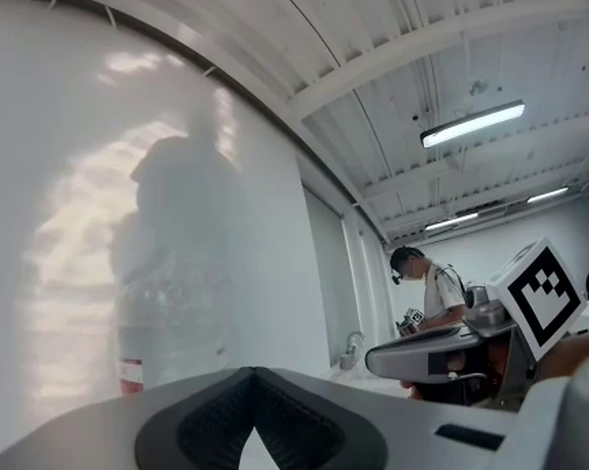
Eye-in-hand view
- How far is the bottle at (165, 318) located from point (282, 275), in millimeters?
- 808 millimeters.
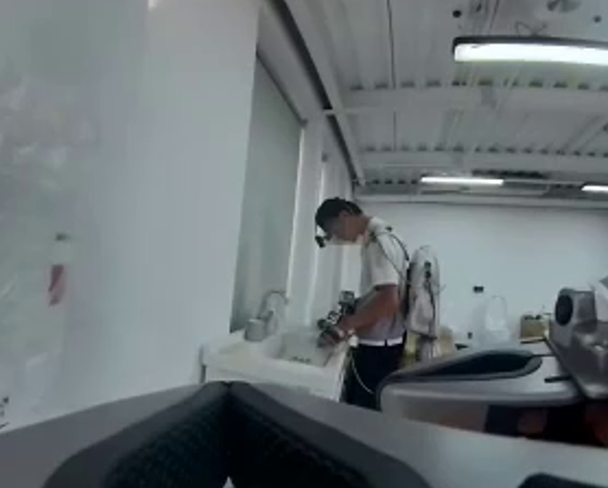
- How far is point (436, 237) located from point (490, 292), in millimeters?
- 1257 millimeters.
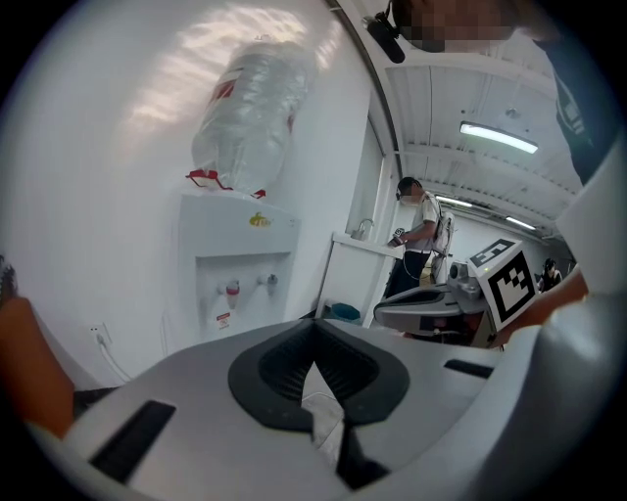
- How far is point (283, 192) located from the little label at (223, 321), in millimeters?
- 586 millimeters.
